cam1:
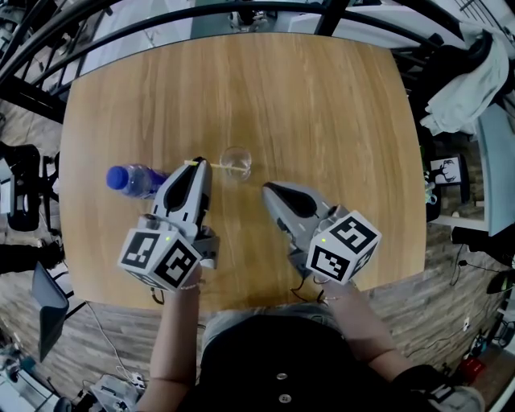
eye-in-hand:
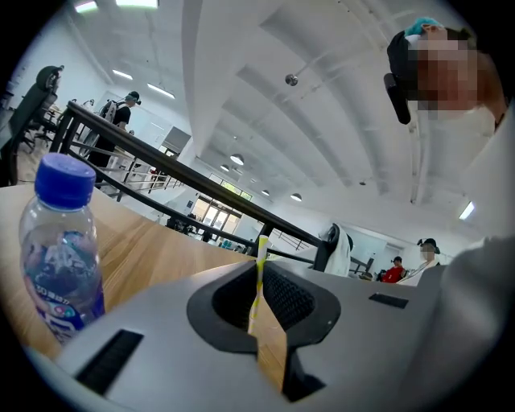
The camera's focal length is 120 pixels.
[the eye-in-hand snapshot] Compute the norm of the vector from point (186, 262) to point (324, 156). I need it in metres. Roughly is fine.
4.7 m
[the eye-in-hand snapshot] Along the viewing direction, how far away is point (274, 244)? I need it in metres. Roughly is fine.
6.6 m
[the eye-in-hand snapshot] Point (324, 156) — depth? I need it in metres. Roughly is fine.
3.8 m
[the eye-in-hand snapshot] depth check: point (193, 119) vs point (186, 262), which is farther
Point (193, 119)
